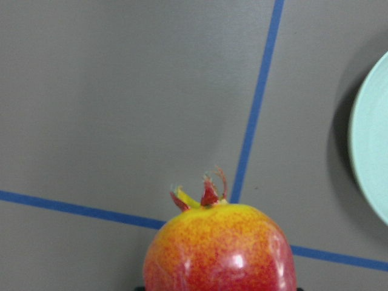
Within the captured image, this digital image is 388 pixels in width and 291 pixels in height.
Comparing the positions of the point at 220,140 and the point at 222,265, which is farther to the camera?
the point at 220,140

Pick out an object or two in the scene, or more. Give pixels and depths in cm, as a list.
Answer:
- pomegranate (221, 248): 13.1 cm

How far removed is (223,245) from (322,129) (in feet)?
0.746

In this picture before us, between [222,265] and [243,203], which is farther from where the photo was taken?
[243,203]

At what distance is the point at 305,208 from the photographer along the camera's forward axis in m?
0.311

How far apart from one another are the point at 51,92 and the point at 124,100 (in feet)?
0.248

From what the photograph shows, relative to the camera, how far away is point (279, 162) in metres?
0.306

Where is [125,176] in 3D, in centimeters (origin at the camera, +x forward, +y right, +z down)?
(29.8, -7.3, 3.4)

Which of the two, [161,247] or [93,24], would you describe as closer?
[161,247]

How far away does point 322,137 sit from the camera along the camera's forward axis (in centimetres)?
30.8

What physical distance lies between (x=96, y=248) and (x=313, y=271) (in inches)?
9.47

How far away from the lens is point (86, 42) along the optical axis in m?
0.296

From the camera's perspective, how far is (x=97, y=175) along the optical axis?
297mm

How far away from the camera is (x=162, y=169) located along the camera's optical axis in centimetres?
29.9

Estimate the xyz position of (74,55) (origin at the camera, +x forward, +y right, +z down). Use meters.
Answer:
(0.296, -0.126, -0.094)

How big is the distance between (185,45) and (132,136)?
4.42 inches

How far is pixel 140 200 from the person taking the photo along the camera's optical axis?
0.978ft

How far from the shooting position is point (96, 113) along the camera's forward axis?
11.67 inches
